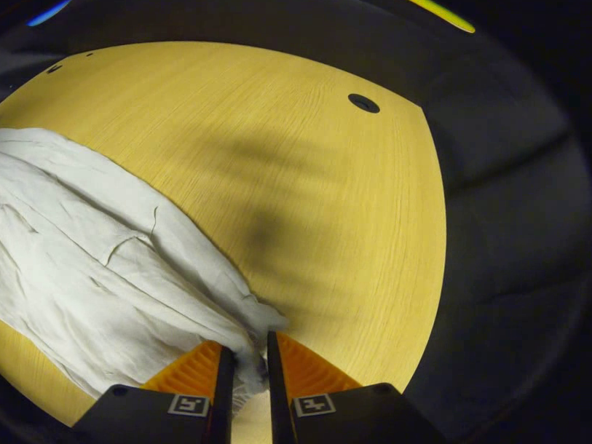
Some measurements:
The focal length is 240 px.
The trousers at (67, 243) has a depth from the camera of 12.4 cm.
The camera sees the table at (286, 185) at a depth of 21.6 cm.
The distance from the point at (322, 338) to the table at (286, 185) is 15.5 cm.
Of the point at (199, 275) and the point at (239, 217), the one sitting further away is the point at (239, 217).
